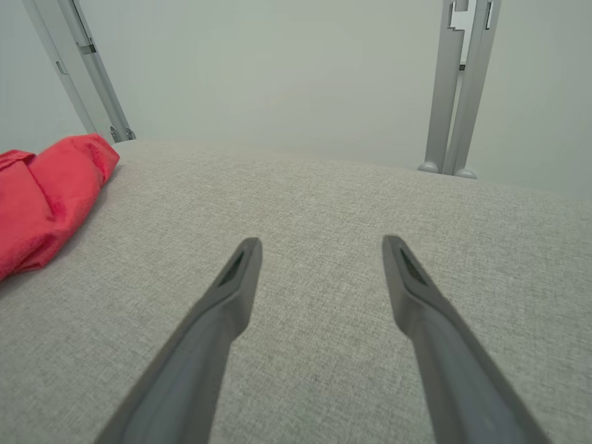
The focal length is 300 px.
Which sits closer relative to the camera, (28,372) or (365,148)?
(28,372)

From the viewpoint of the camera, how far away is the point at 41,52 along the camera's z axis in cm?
86.7

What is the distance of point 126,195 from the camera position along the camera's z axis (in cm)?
33.4

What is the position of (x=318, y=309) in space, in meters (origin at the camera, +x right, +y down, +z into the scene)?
(0.013, 0.050, 0.175)

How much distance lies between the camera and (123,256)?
0.797 feet

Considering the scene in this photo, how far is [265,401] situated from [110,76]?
1181mm

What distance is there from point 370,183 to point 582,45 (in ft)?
1.271

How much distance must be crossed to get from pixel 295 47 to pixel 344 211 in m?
0.500

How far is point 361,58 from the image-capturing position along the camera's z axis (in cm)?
55.7

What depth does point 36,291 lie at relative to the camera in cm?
22.5

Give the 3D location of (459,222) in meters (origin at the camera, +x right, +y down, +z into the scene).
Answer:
(0.124, 0.001, 0.226)

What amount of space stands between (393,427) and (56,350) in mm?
190

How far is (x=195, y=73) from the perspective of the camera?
79.3 centimetres

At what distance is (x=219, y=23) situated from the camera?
0.675 m

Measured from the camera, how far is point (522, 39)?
413 mm

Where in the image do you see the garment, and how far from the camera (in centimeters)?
[1, 216], 24.5 centimeters

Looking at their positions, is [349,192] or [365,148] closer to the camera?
[349,192]

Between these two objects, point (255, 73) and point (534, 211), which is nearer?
point (534, 211)
